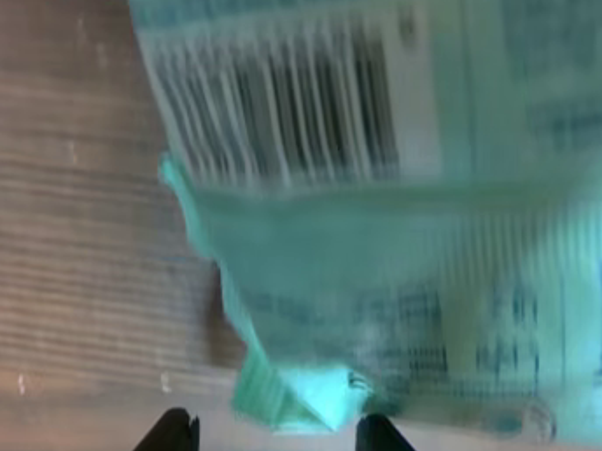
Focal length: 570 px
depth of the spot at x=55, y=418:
4.8 inches.
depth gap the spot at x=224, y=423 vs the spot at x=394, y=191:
2.3 inches.
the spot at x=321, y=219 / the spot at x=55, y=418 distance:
3.7 inches.
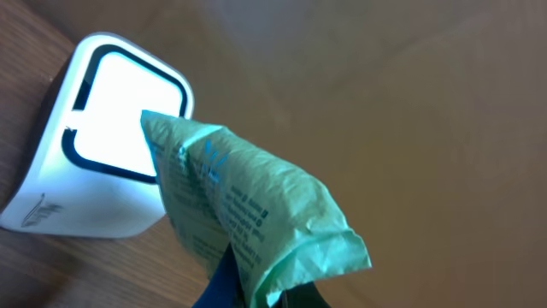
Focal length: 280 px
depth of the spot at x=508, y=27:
8.5 inches.
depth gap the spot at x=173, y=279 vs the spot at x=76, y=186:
3.2 inches.
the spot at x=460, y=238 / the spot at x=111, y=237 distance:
17.2 inches.
